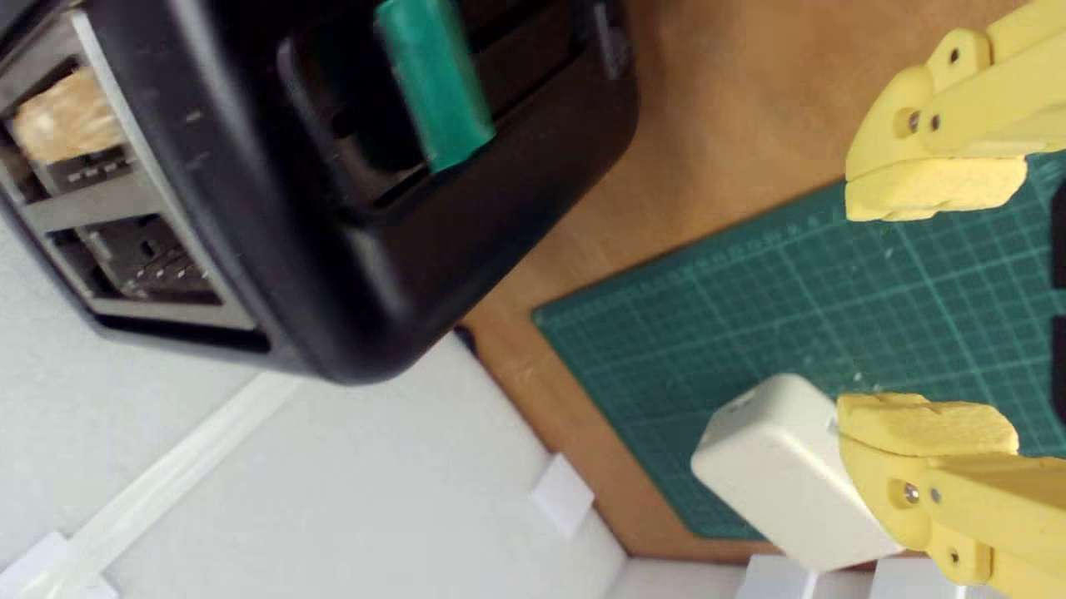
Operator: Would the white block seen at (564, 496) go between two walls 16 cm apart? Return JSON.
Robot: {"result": true}
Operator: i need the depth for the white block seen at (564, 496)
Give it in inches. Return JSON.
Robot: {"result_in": 31.0}
